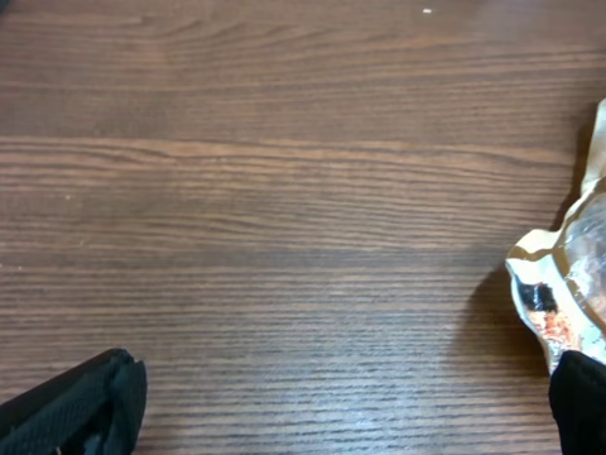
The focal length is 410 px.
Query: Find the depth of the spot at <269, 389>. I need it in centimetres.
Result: 15.7 centimetres
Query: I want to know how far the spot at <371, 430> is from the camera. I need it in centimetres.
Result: 15.0 centimetres
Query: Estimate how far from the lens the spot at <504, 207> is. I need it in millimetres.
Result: 212 millimetres
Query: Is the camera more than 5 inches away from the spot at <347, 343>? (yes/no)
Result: yes
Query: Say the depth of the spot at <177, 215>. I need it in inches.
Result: 7.9 inches
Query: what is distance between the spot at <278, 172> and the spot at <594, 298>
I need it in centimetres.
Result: 15.5 centimetres
